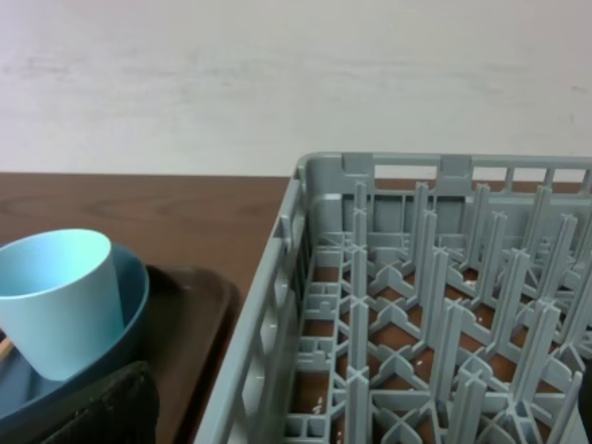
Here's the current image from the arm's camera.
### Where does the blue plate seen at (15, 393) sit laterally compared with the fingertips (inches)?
9.0 inches to the left

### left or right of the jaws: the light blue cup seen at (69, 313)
left

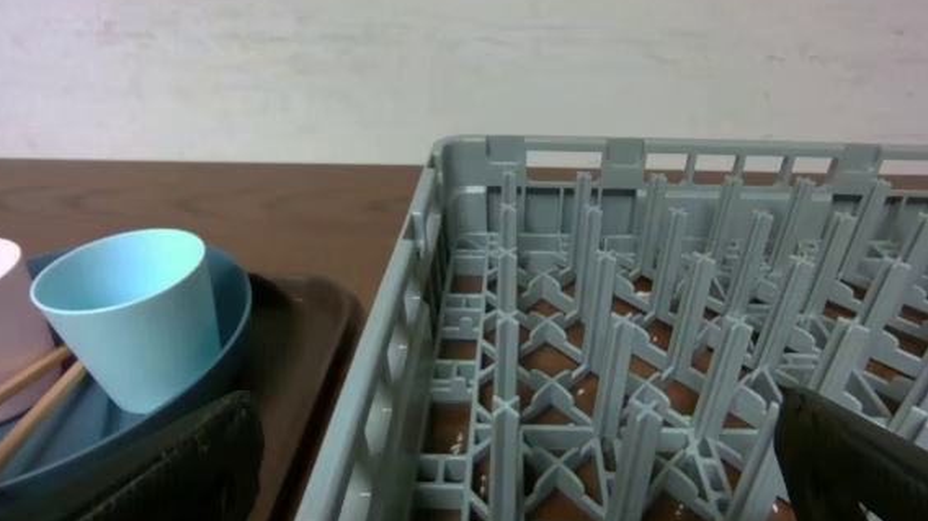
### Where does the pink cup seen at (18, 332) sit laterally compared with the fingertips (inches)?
10.1 inches to the left

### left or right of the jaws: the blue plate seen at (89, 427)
left

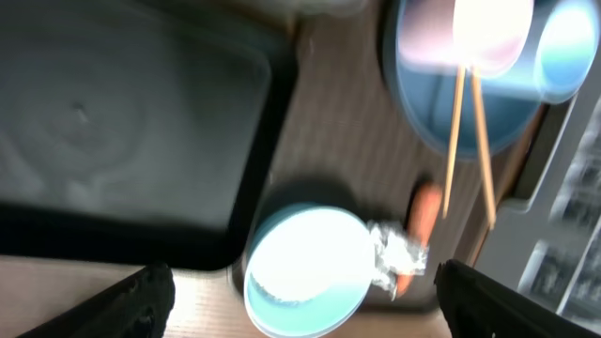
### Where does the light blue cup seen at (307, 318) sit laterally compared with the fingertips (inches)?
0.2 inches to the right

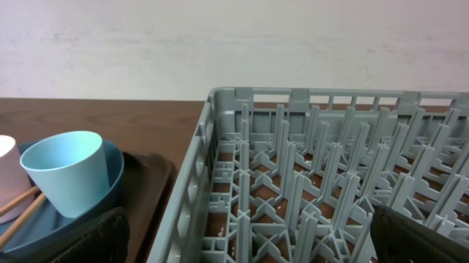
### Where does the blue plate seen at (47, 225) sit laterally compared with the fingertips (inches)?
8.9 inches to the left

